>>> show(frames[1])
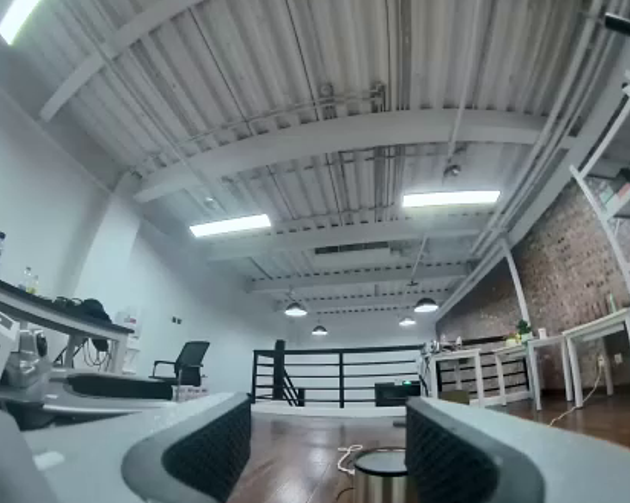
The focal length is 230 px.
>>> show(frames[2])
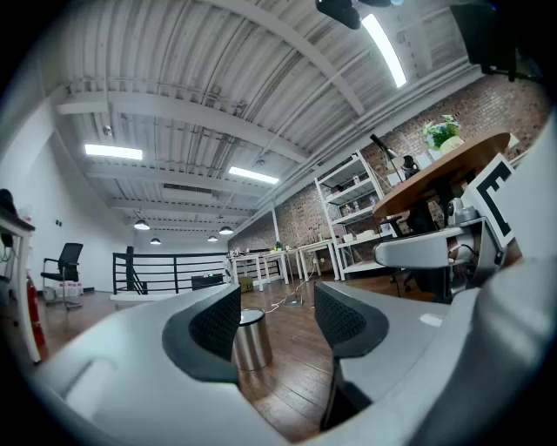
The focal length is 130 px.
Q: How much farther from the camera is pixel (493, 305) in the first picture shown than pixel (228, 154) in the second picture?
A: 3.3 ft
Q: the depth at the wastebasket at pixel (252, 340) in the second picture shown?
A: 1.5 ft
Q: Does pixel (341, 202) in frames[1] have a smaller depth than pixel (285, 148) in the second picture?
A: no
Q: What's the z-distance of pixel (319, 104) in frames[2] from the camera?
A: 6.1 ft
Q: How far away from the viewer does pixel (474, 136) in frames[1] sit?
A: 6.3 ft
